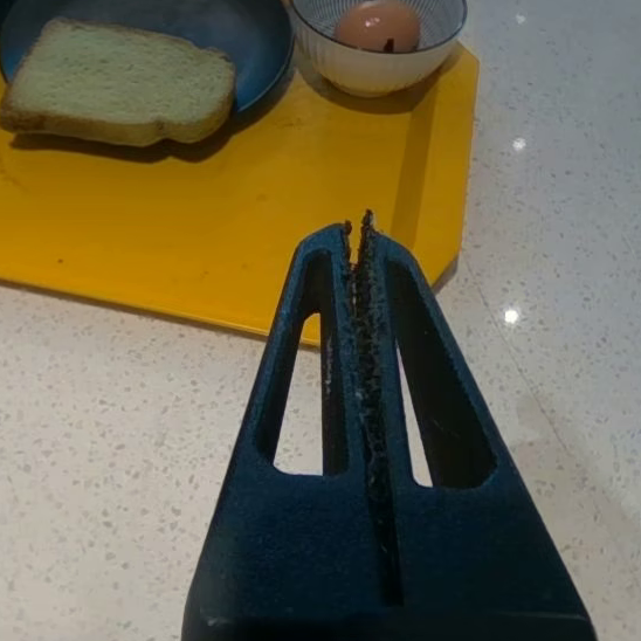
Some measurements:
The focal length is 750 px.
Is the pale green bread thinner than 6 cm in width?
Answer:
No
Which horizontal direction does the egg take toward the pale green bread in this image, right or left?
Answer:
Left
